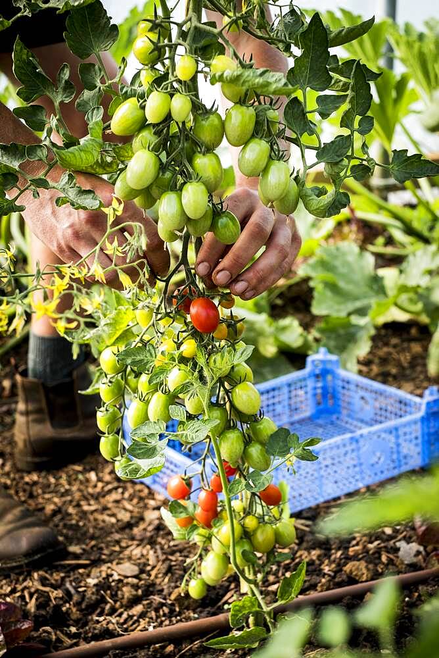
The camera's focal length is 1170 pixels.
<question>How far does the camera sit from the dark grey sock in inches?</question>
<answer>68.2 in</answer>
<question>Does point (146, 129) appear closer to the camera than the brown leather boot located at (54, 422) in this picture? Write 1 for yes and 0 for no.</question>
<answer>1</answer>
<question>Camera distance of point (248, 120) in inches?</question>
<answer>36.2 in</answer>
